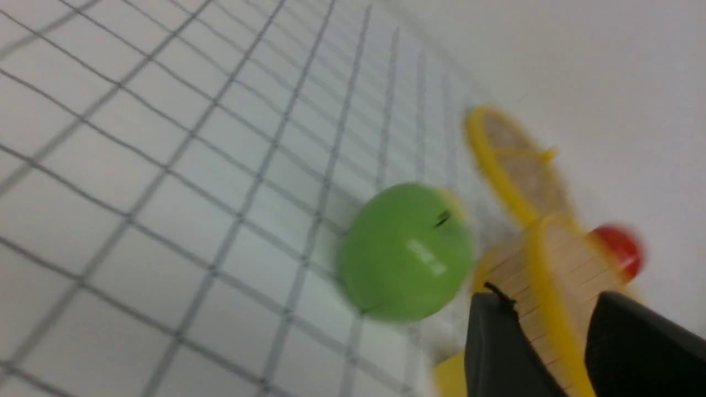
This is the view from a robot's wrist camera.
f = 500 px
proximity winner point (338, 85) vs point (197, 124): Point (197, 124)
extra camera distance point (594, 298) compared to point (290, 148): 13.5 cm
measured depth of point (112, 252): 21.4 cm
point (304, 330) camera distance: 26.4 cm
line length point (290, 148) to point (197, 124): 7.1 cm
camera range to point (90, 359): 18.3 cm
